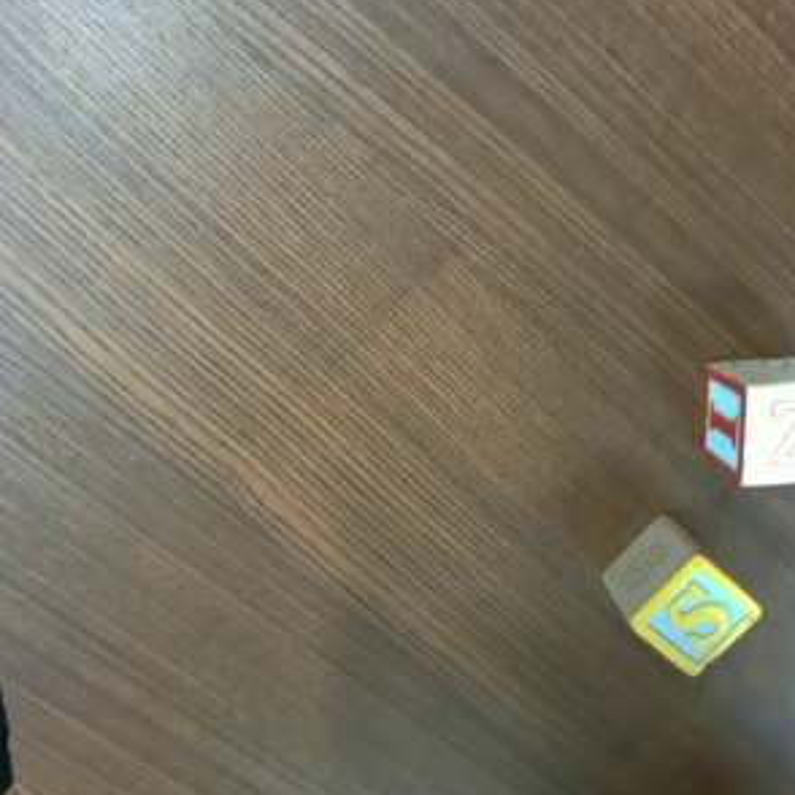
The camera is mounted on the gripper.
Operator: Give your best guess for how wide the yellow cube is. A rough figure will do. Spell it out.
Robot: four centimetres
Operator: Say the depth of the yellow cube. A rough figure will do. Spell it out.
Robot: twenty-five centimetres
